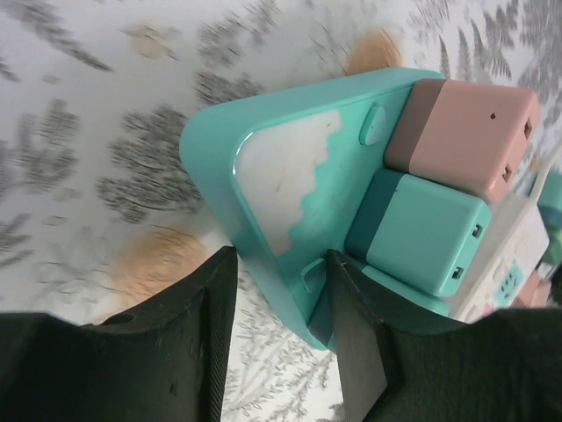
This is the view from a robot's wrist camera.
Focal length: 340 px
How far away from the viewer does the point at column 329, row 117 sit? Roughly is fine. Maybe 12 centimeters.
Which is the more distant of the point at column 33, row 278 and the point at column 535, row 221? The point at column 535, row 221, I'd say.
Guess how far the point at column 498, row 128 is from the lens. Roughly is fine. Around 12 centimeters.
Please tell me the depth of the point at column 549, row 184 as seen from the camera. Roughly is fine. Looks like 31 centimeters.
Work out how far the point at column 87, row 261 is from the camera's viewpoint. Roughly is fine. The camera is 14 centimeters from the point at column 87, row 261.
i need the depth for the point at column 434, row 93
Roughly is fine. Around 14 centimeters.
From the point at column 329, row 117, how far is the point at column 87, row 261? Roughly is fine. Somewhere around 11 centimeters.
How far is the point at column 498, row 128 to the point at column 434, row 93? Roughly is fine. It comes to 3 centimeters.
